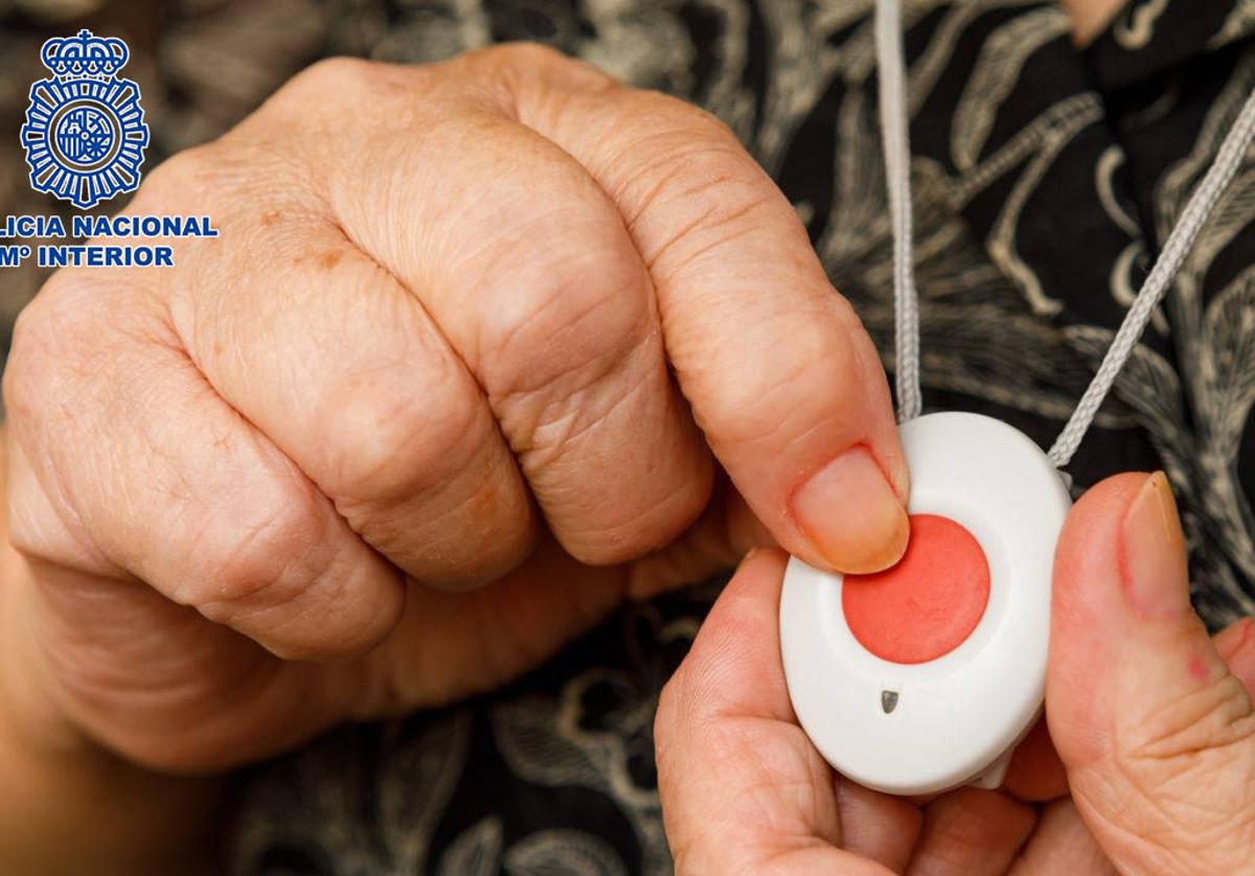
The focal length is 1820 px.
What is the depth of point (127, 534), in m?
0.247
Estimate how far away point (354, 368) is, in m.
0.234
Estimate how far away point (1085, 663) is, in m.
0.215
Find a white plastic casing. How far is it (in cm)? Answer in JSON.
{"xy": [977, 671], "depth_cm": 22.5}
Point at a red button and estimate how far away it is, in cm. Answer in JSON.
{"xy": [920, 595], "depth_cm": 23.7}
